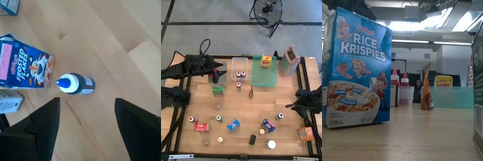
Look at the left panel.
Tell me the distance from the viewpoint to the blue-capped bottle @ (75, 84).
0.206 m
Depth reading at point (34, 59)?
0.267 m
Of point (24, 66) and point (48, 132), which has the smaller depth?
point (48, 132)
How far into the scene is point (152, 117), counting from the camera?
0.074 m
